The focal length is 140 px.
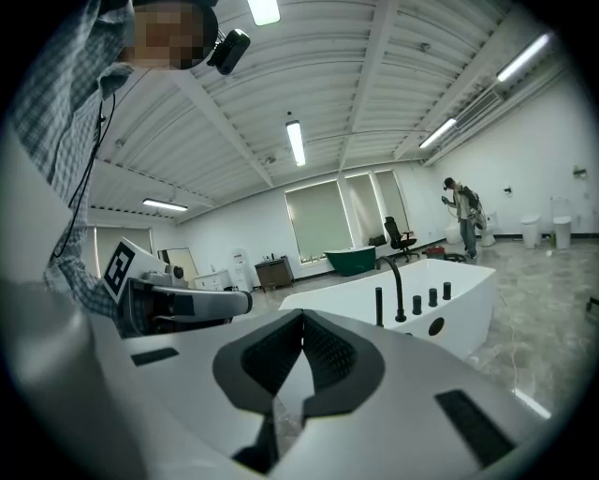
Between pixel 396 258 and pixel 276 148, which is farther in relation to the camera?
pixel 396 258

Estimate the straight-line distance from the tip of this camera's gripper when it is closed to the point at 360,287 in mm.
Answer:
1417

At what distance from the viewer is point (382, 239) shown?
4.077m

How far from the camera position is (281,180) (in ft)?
13.278

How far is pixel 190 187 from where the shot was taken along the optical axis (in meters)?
3.047

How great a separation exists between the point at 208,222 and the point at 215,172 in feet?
7.372

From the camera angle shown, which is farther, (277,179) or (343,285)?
(277,179)

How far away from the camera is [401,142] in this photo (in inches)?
121.56

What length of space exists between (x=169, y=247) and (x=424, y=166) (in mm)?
9663

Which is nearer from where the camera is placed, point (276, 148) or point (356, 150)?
point (276, 148)

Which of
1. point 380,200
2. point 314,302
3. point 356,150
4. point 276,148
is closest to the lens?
point 314,302

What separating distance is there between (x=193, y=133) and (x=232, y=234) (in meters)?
3.200

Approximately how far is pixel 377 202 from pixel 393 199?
63.3 cm

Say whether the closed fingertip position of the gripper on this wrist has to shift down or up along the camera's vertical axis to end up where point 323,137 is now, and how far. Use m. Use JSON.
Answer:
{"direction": "up", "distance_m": 2.261}

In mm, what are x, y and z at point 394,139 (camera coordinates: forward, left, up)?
(2943, -2510, 2697)

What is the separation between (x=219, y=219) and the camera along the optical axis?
4.408 metres

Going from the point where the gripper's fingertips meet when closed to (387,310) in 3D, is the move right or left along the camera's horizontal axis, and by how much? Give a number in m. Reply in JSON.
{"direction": "right", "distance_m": 0.552}

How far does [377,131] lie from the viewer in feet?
8.173

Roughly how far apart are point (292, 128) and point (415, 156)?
14.903ft

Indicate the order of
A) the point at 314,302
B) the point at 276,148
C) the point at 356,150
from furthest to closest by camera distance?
the point at 356,150, the point at 276,148, the point at 314,302

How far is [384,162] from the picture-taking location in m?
3.827

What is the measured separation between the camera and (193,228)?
4.513 meters

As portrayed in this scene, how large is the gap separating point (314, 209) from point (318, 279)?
2115 millimetres

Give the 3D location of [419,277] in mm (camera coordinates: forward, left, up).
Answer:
(1222, -1258, -403)

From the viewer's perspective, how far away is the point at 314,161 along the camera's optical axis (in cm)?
364.4

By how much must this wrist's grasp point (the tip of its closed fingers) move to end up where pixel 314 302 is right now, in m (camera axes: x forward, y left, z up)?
(1.227, -0.131, -0.574)

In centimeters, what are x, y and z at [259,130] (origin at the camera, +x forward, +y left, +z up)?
(209.7, 74.0, 191.9)
